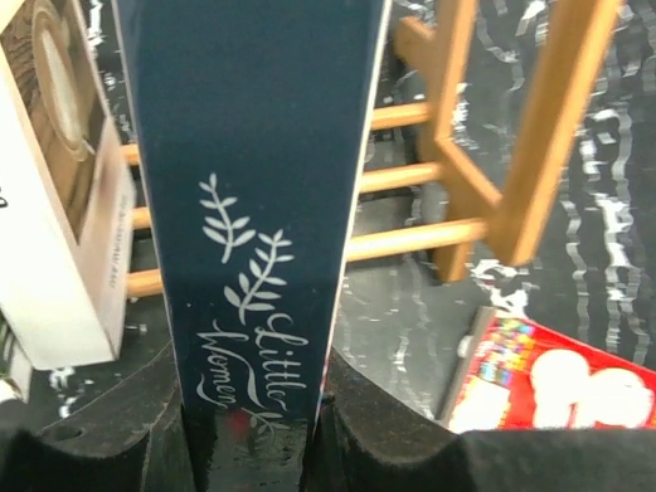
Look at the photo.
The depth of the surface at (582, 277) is 47.6 centimetres.
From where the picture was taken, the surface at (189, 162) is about 5.0 centimetres away.
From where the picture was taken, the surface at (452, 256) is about 41.4 centimetres away.
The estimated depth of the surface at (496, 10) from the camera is 48.4 centimetres.
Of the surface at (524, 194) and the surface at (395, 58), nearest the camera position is the surface at (524, 194).
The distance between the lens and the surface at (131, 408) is 8.0 centimetres.
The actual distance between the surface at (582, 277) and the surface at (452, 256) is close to 13.5 centimetres.
